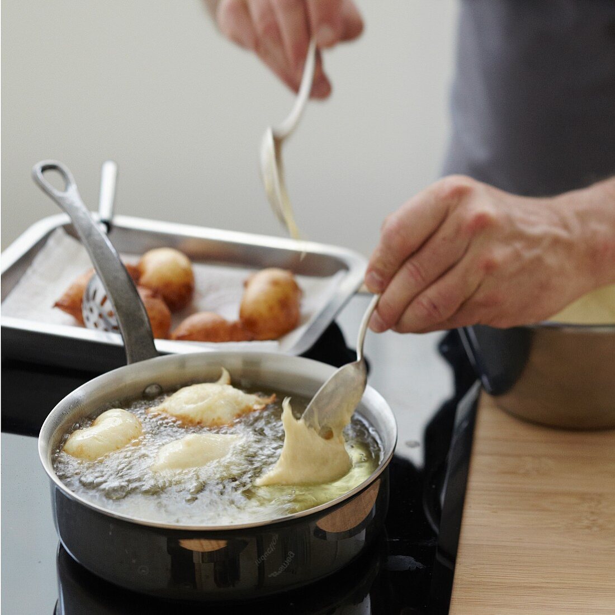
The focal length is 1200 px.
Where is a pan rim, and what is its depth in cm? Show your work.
Position in the image: (213, 528)
Endpoints: (41, 454), (394, 447)
Span in the image = sqrt((394 - 41)**2 + (454 - 447)**2) = 353 px
Actual span ~ 18.8 cm
Depth = focal length * actual span / span in the image = 1200 * 18.8 / 353 = 63.9 cm
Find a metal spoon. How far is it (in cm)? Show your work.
Position in the image: (275, 151)
Endpoints: (277, 217), (312, 38)
Span in the image = sqrt((312 - 277)**2 + (217 - 38)**2) = 182 px
Actual span ~ 13.0 cm
Depth = focal length * actual span / span in the image = 1200 * 13.0 / 182 = 85.7 cm
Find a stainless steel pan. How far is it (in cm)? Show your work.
Position in the image: (202, 546)
Endpoints: (33, 171), (297, 586)
Span in the image = sqrt((297 - 33)**2 + (586 - 171)**2) = 492 px
Actual span ~ 26.4 cm
Depth = focal length * actual span / span in the image = 1200 * 26.4 / 492 = 64.4 cm
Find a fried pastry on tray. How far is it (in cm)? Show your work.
Position in the image: (211, 329)
Endpoints: (176, 327), (251, 333)
Span in the image = sqrt((251 - 176)**2 + (333 - 327)**2) = 75 px
Actual span ~ 6.0 cm
Depth = focal length * actual span / span in the image = 1200 * 6.0 / 75 = 96.0 cm
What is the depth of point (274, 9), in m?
0.984
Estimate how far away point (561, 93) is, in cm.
115.2
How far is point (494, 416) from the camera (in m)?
0.878
